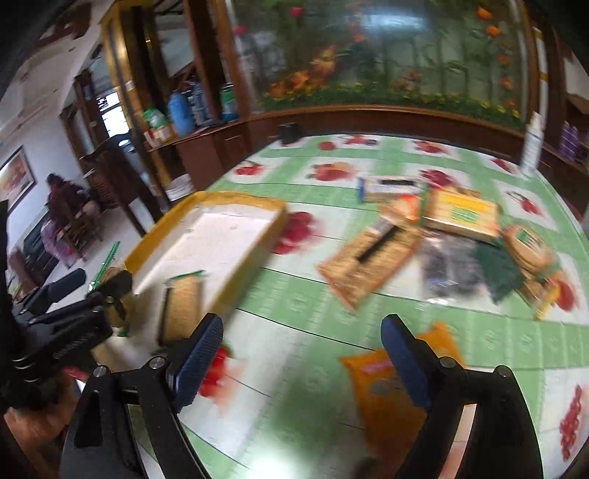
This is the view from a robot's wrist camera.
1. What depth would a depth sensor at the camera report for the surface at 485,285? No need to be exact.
0.18 meters or so.
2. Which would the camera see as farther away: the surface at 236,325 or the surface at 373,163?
The surface at 373,163 lies farther out.
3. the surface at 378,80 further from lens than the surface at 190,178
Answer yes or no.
No
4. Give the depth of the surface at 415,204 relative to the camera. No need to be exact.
About 0.26 meters from the camera.
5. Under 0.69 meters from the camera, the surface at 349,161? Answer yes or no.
Yes
